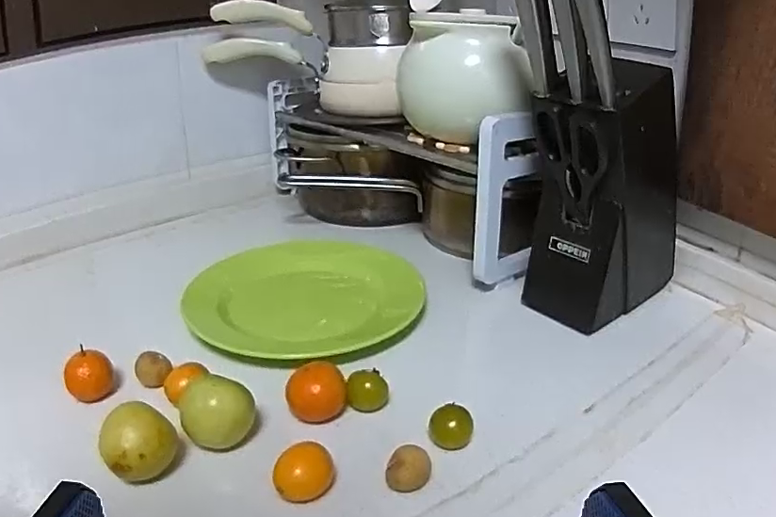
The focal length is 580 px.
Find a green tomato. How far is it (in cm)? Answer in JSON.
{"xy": [452, 423], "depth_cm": 35.6}
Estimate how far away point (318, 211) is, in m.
0.724
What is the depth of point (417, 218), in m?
0.716
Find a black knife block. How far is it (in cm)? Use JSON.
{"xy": [604, 266], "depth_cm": 44.7}
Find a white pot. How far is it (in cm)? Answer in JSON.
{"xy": [462, 71], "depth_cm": 48.5}
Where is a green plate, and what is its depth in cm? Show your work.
Pixel: (311, 299)
Edges: (182, 314), (424, 287)
Size in the image = sqrt((424 - 182)^2 + (314 - 287)^2) = 244 px
Physical size: about 21.6 cm
Depth = focal length * physical size / size in the image = 580 * 21.6 / 244 = 51.3 cm
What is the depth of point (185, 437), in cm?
37.9
